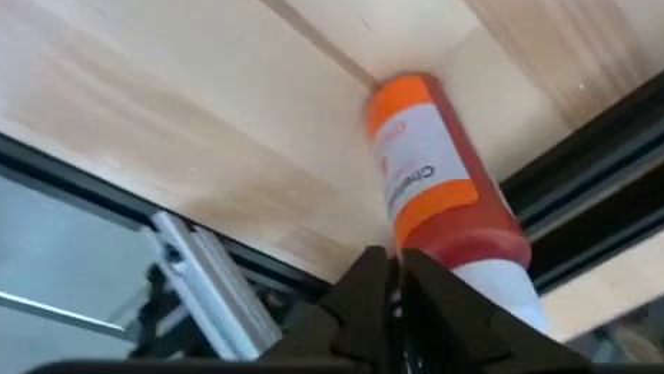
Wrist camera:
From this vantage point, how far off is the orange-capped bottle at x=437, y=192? around 127 mm
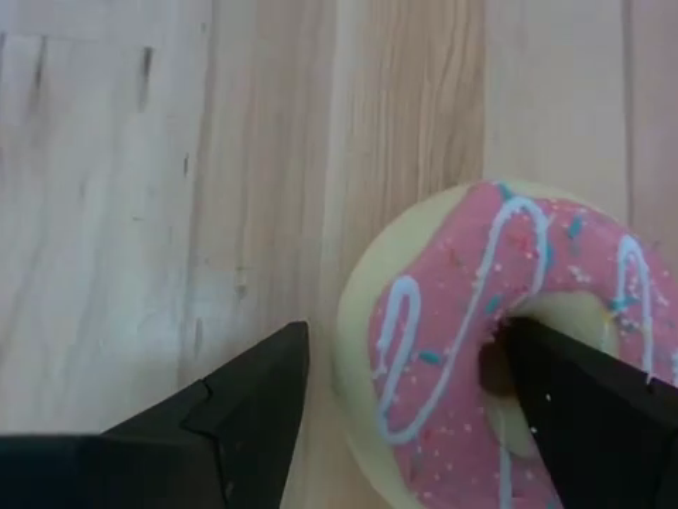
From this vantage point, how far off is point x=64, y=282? around 118 mm
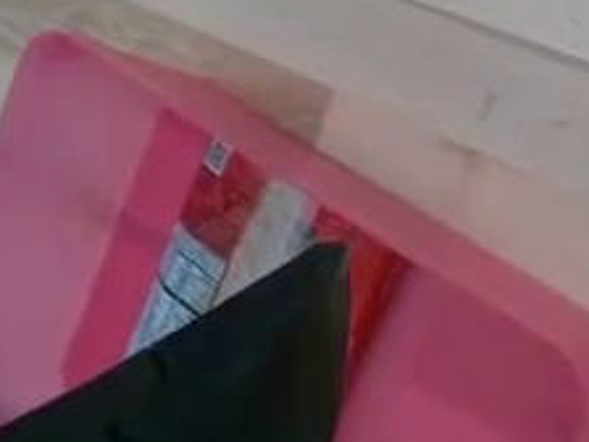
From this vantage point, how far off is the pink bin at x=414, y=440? around 323 mm
